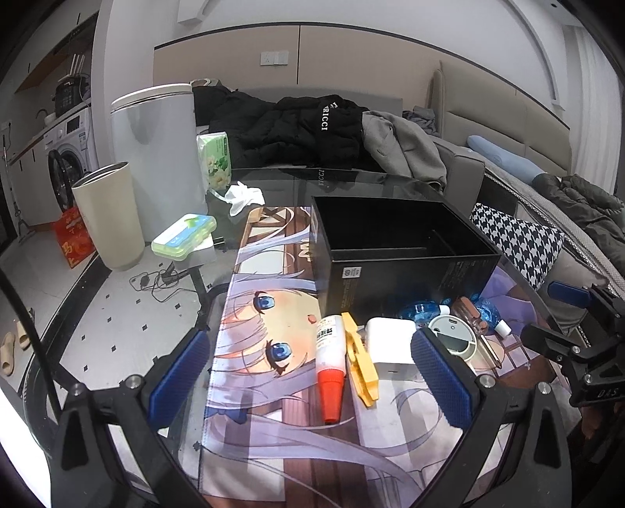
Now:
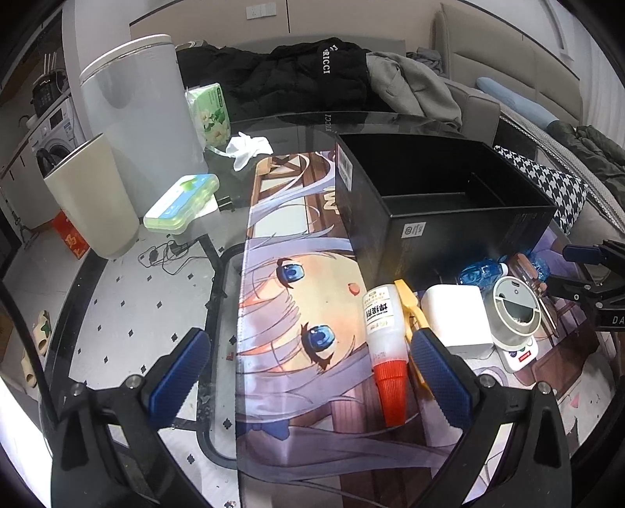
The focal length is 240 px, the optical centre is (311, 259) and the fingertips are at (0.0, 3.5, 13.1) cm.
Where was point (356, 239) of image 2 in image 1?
[319, 281]
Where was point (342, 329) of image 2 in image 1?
[298, 347]
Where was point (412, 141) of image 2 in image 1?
[374, 203]
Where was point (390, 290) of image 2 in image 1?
[336, 319]
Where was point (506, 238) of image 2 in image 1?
[443, 283]
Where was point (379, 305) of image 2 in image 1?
[326, 329]
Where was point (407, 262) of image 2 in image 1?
[350, 298]
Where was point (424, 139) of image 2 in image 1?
[384, 201]
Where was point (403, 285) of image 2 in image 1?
[348, 316]
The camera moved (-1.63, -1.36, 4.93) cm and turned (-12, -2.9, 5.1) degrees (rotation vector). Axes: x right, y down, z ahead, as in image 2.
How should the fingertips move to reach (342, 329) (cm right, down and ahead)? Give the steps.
Same point in image 1: (298, 347)
Lens distortion: small
With the camera's turn undone = (298, 347) rotated by (12, 2.9, -5.1) degrees = (316, 294)
Parallax in y = 294 - 329 = -35 px
Pixels from centre = 294 - 259 = 35 px
Depth = (focal length * move down - pixels from centre * move ahead) / parallax = (240 * (-1.36) - 35 * 4.93) / (-35) = (-326.4 - 172.55) / (-35) = -498.95 / (-35) = 14.3 cm
Right of the camera = (x - centre x) * depth / focal length = (342 - 311) * 14.3 / 240 = 1.8 cm
Down from the camera = (y - centre y) * depth / focal length = (329 - 259) * 14.3 / 240 = 4.2 cm
From the fingertips = (right, down, depth) - fingertips = (1.8, 4.2, 14.3) - (0.0, 3.5, 13.1) = (1.8, 0.7, 1.2) cm
Between the fingers? maybe
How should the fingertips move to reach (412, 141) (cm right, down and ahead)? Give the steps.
Same point in image 1: (374, 203)
Lens distortion: too large to triangulate
Estimated depth: about 19.4 cm
Right of the camera: about 9.6 cm
Down from the camera: about -11.2 cm
From the fingertips = (right, down, depth) - fingertips = (9.6, -11.2, 19.4) - (0.0, 3.5, 13.1) = (9.6, -14.7, 6.3) cm
Between the fingers? no
